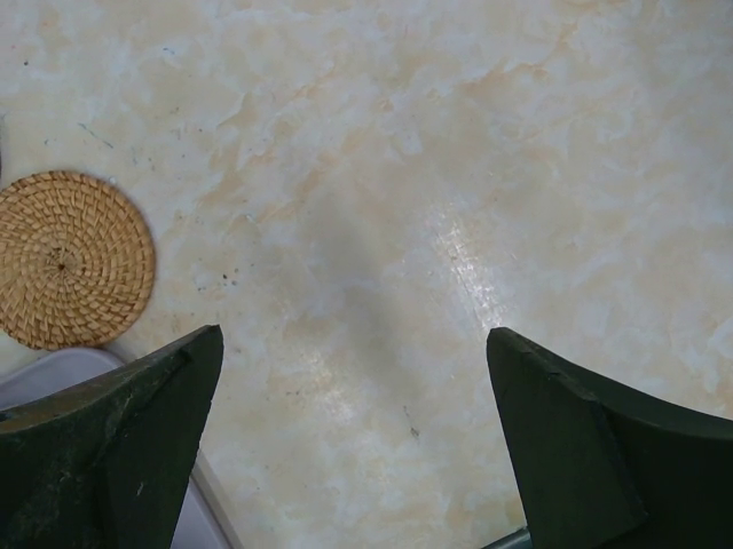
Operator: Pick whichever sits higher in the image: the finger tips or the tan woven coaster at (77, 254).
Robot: The tan woven coaster at (77, 254).
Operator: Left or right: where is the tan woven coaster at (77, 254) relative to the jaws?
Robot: Left.
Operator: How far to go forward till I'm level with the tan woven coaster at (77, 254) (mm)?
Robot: Approx. 98 millimetres.
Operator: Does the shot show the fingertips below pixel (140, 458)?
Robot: No.
